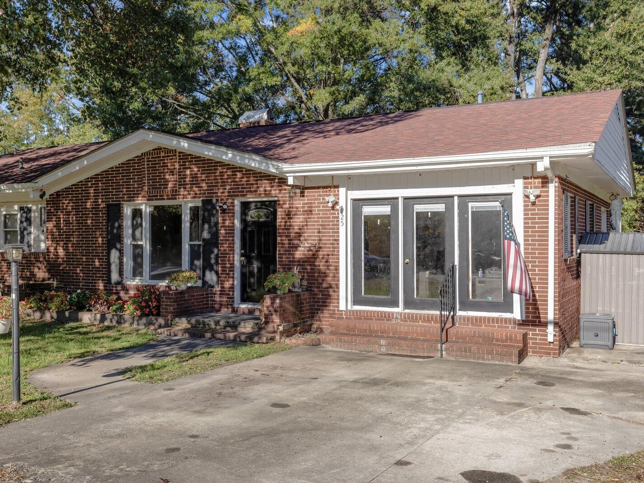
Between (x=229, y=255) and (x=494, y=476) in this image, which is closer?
(x=494, y=476)

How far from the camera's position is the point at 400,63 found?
26.3m

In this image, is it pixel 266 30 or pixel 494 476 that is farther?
pixel 266 30

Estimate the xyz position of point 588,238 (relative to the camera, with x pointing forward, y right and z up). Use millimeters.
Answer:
(12285, 5037, 40)

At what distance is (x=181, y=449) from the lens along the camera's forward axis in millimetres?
5312

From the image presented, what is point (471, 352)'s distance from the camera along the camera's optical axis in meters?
9.70

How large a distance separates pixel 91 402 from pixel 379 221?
245 inches

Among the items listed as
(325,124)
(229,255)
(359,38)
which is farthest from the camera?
(359,38)

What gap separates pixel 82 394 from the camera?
721 centimetres

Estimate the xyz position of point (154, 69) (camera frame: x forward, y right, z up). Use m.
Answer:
(18.84, -5.16, 5.29)

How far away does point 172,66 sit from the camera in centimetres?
2476

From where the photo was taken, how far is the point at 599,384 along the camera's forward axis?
8253 mm

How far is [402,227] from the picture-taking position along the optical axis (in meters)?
11.2

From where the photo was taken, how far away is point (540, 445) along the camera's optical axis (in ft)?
18.6

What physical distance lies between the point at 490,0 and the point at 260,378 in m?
26.1

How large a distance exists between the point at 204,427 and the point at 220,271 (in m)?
7.01

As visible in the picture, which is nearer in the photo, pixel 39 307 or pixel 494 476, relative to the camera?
pixel 494 476

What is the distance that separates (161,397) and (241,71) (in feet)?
76.9

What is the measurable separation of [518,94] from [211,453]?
30246 mm

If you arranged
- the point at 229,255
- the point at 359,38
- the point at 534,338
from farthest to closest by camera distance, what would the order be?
1. the point at 359,38
2. the point at 229,255
3. the point at 534,338

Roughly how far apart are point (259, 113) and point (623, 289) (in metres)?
10.9

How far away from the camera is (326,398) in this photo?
7188 mm

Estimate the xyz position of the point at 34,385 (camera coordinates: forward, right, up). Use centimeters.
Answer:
(758, -367, -184)
